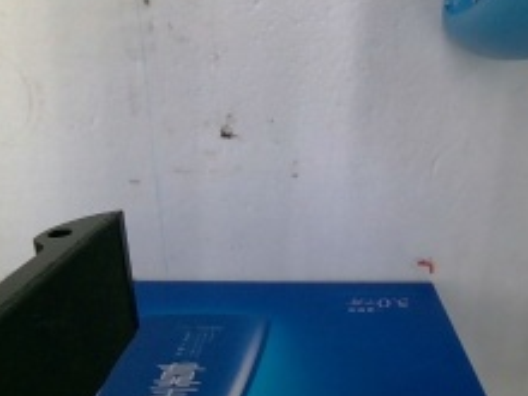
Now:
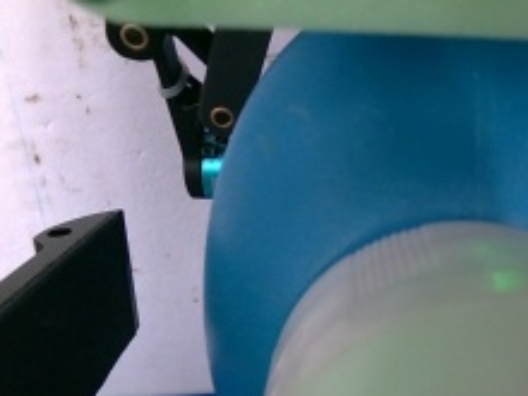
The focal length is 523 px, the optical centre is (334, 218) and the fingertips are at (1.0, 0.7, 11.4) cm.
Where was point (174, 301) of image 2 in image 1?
[272, 173]
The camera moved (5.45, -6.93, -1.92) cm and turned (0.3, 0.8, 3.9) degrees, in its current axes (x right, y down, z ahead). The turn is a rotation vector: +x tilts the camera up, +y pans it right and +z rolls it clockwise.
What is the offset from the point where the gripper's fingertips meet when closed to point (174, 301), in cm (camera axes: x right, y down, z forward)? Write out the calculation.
In image 1: (272, 173)
Lens distortion: small
With the camera's turn undone = (272, 173) rotated by (-0.3, -0.8, -3.9) degrees = (262, 180)
Disparity in y = 180 - 301 = -121 px
Pixels from centre = 180 - 218 = -38 px
Depth = (focal length * move down - pixels from centre * move ahead) / disparity = (523 * (-6.93) - (-38) * (-1.92)) / (-121) = (-3624.39 - 72.96) / (-121) = -3697.35 / (-121) = 30.6 cm
Right of the camera = (x - centre x) * depth / focal length = (174 - 334) * 30.6 / 523 = -9.4 cm
Down from the camera = (y - centre y) * depth / focal length = (301 - 218) * 30.6 / 523 = 4.9 cm
Offset = (right, down, depth) - fingertips = (-9.4, 4.9, 30.6) - (1.0, 0.7, 11.4) = (-10.4, 4.2, 19.2) cm
Would closing now pinch that exact spot? no
